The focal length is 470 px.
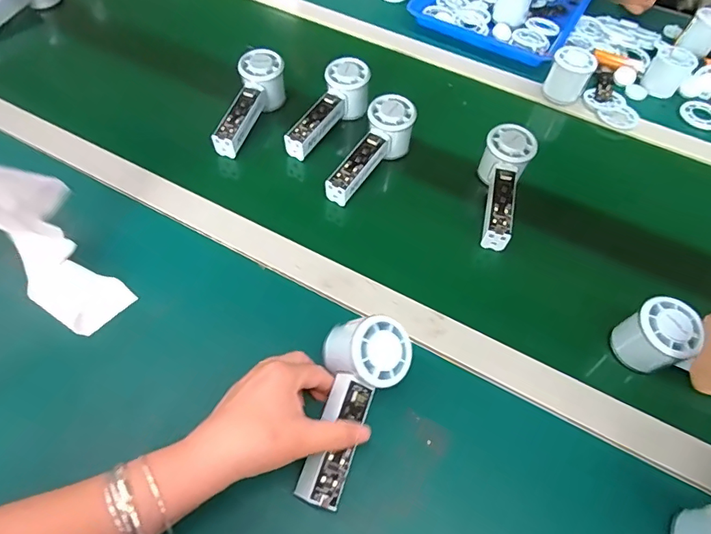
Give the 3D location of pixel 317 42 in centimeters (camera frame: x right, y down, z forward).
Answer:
(-9.4, -55.9, 116.0)

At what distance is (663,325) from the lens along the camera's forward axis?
0.417 metres

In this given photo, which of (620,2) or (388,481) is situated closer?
(388,481)

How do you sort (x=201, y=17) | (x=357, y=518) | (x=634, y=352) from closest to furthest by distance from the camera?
(x=357, y=518)
(x=634, y=352)
(x=201, y=17)

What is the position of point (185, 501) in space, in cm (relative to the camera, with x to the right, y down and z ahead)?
(-11.3, 15.5, 30.9)

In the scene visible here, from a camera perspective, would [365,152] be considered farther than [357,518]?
Yes

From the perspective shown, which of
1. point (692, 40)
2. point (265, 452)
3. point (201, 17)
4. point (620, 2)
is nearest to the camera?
point (265, 452)

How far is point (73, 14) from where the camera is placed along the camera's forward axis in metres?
1.176

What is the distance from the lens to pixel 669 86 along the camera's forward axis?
2.305ft

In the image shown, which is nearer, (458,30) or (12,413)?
(12,413)

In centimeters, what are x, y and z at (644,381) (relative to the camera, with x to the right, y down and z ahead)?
(29.5, 11.7, 47.6)

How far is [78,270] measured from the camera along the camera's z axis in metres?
0.463

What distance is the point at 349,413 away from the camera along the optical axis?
37.2cm

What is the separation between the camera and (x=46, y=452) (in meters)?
0.519

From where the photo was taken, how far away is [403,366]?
1.273ft

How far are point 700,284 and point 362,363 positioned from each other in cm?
94.6

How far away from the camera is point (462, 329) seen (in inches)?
18.33

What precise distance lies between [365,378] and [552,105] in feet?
1.788

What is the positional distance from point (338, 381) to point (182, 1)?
44.80 inches

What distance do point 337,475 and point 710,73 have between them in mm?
788

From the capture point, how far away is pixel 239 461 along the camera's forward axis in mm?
309

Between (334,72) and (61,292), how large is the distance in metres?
0.406

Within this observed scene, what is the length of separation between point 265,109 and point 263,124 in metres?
0.026
